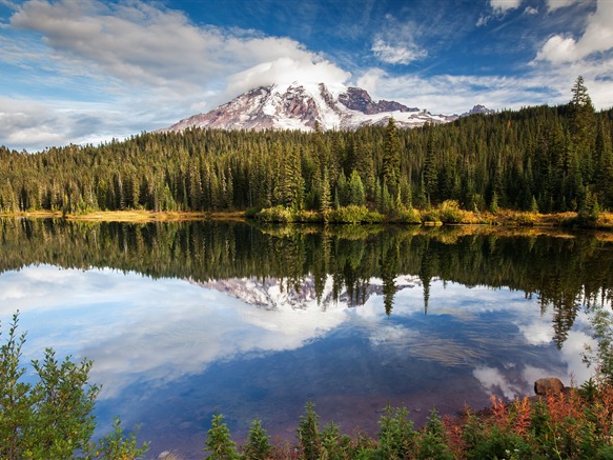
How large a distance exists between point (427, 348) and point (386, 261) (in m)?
24.6

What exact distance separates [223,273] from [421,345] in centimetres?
2447

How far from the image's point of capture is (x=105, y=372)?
17.5 m

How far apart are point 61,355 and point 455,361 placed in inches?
741

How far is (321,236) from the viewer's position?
6994cm

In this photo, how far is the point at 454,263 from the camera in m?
43.2

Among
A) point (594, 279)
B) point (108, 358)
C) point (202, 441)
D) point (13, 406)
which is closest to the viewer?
point (13, 406)

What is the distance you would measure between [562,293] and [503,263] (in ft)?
41.5

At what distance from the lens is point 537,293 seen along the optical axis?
31.3 meters

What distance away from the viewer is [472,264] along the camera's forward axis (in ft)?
140

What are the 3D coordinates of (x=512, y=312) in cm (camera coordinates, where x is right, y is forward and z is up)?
(1353, 2634, -541)

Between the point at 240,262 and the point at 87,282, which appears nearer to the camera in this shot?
the point at 87,282

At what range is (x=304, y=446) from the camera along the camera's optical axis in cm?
955

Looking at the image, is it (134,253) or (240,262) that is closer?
(240,262)

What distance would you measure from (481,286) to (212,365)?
2488 cm

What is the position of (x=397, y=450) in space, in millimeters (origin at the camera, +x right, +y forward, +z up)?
(1941, 8476, -4685)

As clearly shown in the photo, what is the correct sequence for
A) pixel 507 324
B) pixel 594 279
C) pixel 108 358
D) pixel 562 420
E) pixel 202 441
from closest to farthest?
1. pixel 562 420
2. pixel 202 441
3. pixel 108 358
4. pixel 507 324
5. pixel 594 279

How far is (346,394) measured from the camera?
1542cm

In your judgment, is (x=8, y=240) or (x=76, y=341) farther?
(x=8, y=240)

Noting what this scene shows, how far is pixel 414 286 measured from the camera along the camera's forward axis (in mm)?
33630

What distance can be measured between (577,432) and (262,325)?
18.8 meters

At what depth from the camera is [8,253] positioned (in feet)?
175

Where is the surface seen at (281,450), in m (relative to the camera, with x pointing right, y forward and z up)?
(-0.67, 10.38, -5.77)
